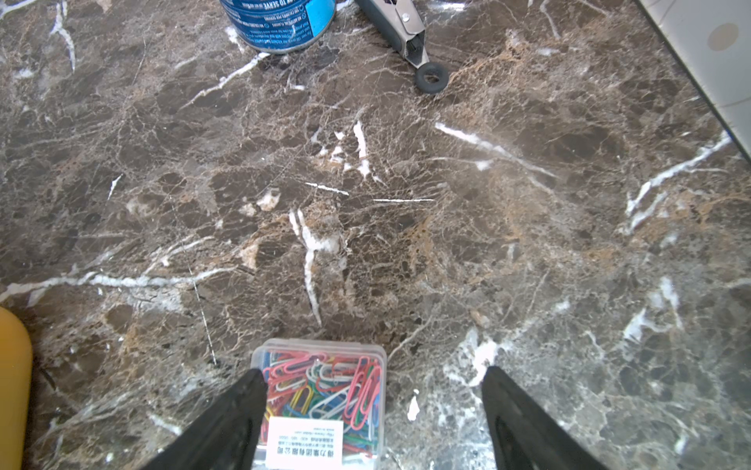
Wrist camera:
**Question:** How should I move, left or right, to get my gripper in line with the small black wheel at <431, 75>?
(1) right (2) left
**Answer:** 1

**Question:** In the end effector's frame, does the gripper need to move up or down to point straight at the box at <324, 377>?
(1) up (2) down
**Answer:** 2

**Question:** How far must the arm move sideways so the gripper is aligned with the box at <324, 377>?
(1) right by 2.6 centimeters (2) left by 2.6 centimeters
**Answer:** 2

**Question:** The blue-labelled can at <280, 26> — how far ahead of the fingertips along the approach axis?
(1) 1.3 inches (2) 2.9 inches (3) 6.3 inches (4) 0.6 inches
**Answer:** 3

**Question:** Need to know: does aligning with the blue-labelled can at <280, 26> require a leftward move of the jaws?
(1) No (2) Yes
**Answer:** 2

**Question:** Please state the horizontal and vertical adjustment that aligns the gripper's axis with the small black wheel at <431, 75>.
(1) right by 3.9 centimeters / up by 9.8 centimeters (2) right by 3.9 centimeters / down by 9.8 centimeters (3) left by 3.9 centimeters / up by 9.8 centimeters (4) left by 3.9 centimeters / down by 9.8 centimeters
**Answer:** 1

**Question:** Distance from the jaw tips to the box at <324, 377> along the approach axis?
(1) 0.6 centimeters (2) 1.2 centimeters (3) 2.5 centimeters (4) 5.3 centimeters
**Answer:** 3

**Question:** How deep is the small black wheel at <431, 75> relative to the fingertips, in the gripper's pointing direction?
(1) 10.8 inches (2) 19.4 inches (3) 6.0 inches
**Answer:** 3

